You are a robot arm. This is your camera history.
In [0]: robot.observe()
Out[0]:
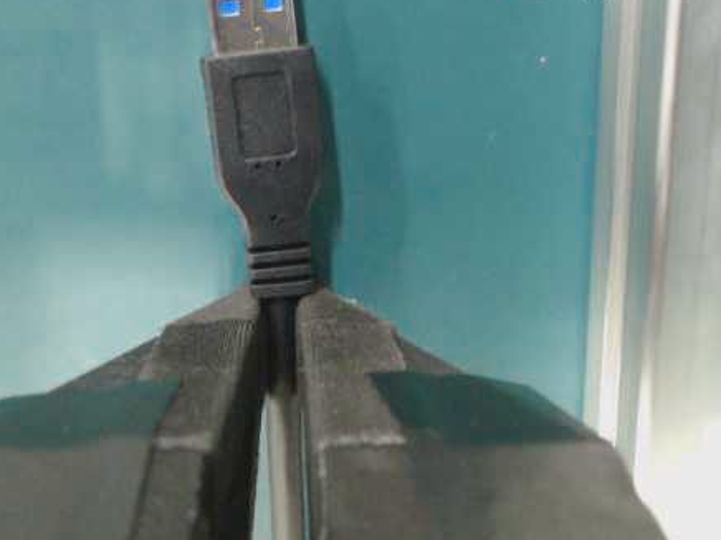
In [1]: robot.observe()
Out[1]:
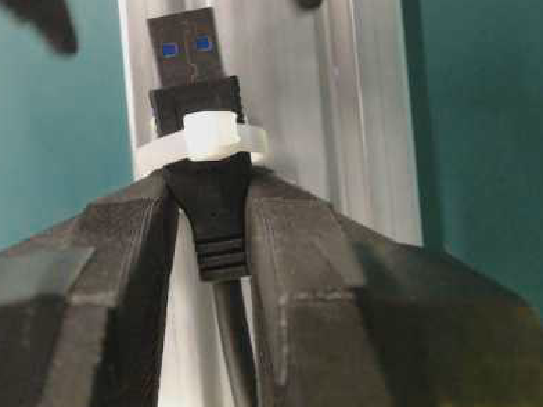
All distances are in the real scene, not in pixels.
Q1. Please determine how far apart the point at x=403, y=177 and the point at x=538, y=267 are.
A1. 4.3 centimeters

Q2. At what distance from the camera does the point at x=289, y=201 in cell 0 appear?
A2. 15.3 centimeters

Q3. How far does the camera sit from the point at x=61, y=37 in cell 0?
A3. 14.1 centimeters

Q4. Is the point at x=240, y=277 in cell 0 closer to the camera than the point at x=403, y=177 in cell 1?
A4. yes

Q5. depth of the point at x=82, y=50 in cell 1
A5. 21.6 centimeters

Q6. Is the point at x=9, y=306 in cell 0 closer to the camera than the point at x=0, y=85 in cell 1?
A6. yes

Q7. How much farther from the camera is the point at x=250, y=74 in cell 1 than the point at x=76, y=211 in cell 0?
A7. 5.9 centimeters

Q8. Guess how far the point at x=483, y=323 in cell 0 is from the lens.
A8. 16.4 centimeters

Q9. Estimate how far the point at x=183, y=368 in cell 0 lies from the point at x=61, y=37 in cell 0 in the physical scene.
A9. 5.8 centimeters

